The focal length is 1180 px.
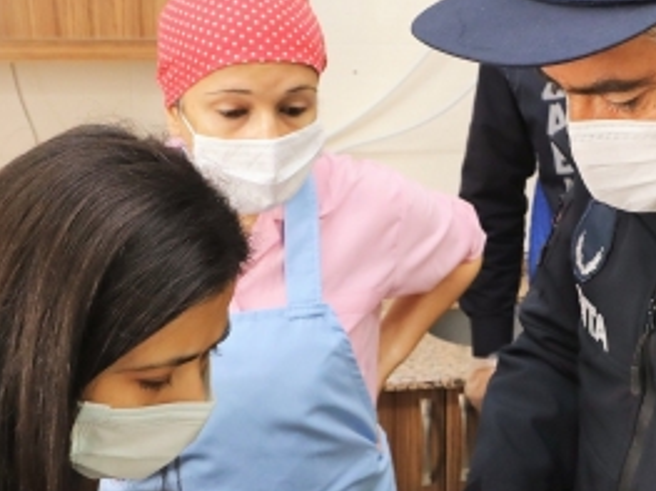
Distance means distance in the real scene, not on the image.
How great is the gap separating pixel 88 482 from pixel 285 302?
571 millimetres

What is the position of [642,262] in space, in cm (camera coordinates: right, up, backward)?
(32, -2, -118)

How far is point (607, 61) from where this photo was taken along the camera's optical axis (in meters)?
1.00

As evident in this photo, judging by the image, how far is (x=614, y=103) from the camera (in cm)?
104

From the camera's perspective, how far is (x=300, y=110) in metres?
1.63

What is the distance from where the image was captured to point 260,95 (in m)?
1.60

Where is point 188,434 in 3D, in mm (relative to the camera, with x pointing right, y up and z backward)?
(-118, -165, -1052)

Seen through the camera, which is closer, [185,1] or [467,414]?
[185,1]

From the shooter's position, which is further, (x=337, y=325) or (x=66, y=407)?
(x=337, y=325)

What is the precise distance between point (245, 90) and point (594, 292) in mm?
575

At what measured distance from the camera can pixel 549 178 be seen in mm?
2189

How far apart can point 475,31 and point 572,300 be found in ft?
1.67

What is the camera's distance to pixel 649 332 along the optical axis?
1.13 metres

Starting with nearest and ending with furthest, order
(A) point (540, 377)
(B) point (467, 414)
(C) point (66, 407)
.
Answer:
1. (C) point (66, 407)
2. (A) point (540, 377)
3. (B) point (467, 414)

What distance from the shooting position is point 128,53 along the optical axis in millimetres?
2451

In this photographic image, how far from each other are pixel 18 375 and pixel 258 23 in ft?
2.67

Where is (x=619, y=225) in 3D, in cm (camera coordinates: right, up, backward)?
(31, 2, -124)

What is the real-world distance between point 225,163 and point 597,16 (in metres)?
0.74

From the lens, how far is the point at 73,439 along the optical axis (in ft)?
3.29

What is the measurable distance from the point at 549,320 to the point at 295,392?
0.34 meters

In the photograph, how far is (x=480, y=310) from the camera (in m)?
2.33

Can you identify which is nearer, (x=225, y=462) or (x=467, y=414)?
(x=225, y=462)

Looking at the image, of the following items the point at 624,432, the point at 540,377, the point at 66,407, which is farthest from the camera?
the point at 540,377
